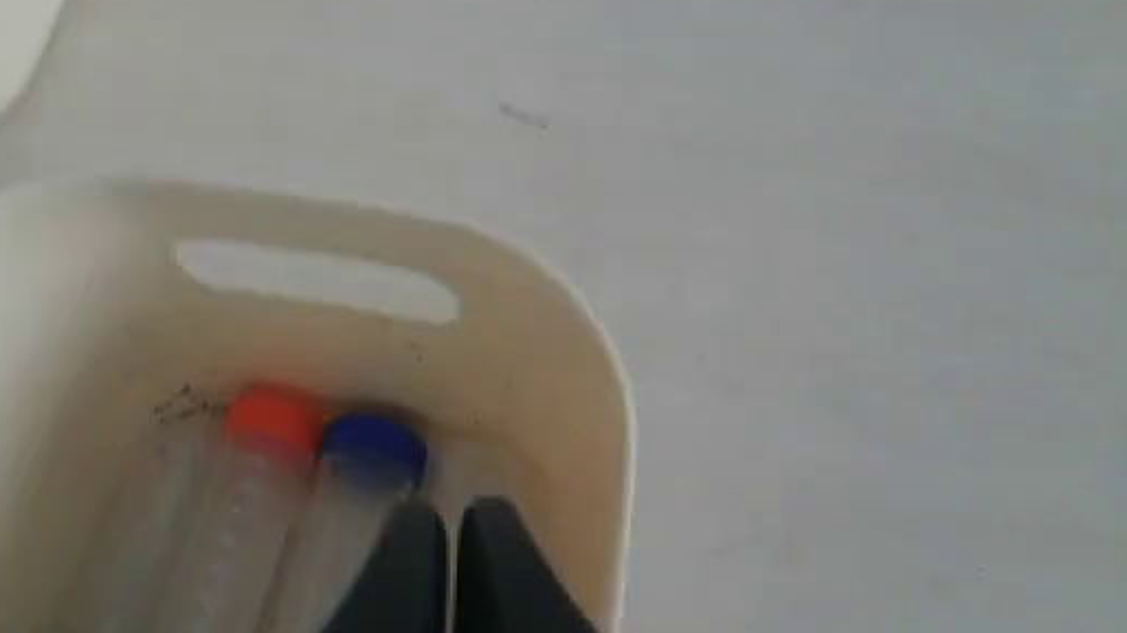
Input: How much jaw opening does the blue cap at x=370, y=447 require? Reply in plain English.
Output: Measured across, the blue cap at x=370, y=447 comes to 36 millimeters.
